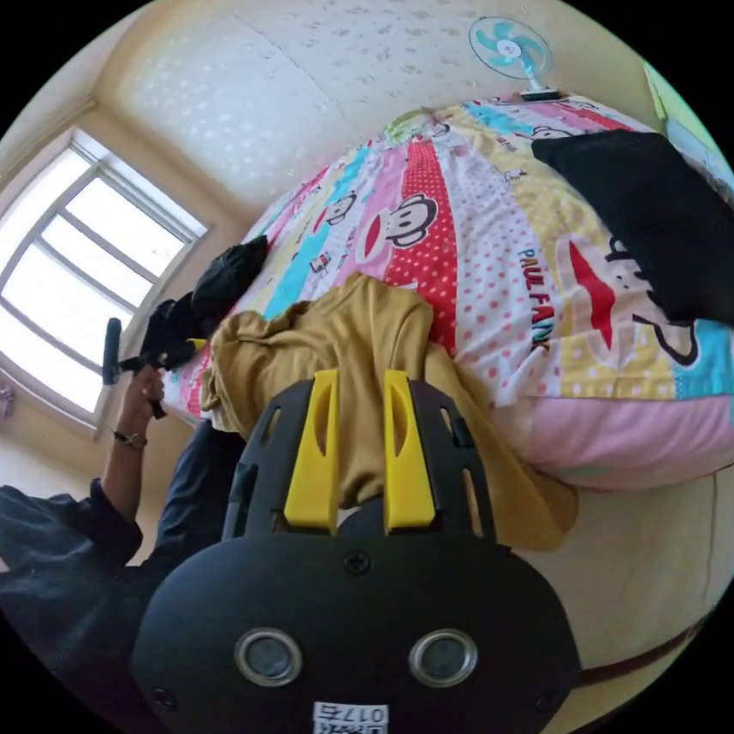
### need distance the surface at (x=396, y=570) to the surface at (x=251, y=470)
About 2.1 inches.

### How far back from the lens is the surface at (x=205, y=466)?
Close to 14.9 inches.

### Compute the depth of the surface at (x=453, y=352) in camera coordinates.
It's roughly 7.7 inches from the lens.

### Can you estimate how far the surface at (x=205, y=466) is from the surface at (x=453, y=352)?
Estimated: 18.6 inches.

### How distant is the surface at (x=433, y=463) from the surface at (x=507, y=351)?
Approximately 5.3 inches.

